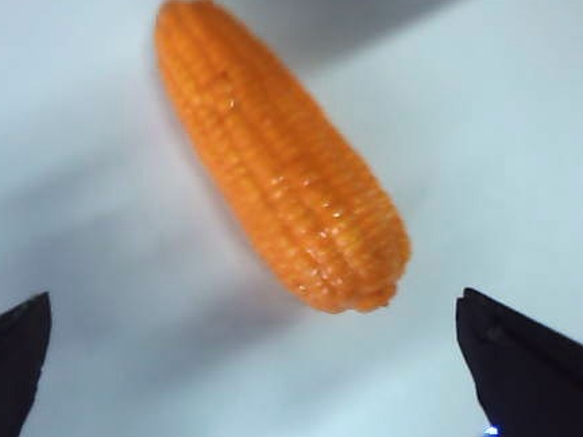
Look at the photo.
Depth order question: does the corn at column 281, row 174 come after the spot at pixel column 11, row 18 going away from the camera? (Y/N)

N

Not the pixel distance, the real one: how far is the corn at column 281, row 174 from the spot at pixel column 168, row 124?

Roughly 8.0 centimeters in a straight line.

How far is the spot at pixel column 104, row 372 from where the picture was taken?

I'd estimate 23.7 centimeters.

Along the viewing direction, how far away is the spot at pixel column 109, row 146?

I'd say 25.0 centimeters.

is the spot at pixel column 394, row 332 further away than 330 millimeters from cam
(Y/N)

N

